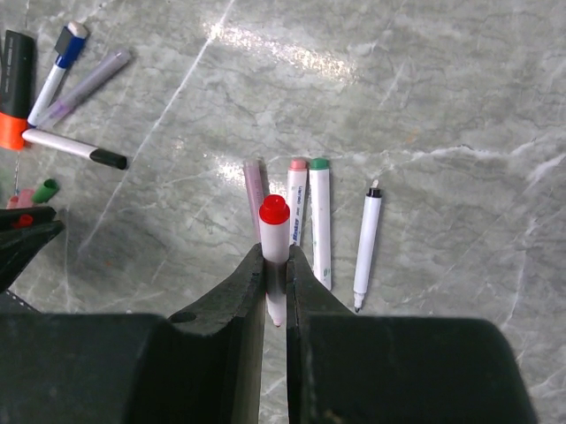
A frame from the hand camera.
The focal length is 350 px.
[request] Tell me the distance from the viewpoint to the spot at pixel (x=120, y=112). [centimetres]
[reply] 28.9
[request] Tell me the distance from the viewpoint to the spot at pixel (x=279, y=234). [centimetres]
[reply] 12.3
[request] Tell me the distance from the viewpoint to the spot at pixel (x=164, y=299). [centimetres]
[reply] 31.3
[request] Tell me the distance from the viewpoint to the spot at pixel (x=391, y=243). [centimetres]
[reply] 22.7
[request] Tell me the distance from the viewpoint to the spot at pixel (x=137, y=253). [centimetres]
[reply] 31.4
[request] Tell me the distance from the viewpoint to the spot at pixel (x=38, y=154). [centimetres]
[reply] 33.7
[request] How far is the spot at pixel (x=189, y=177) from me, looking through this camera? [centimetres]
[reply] 27.6
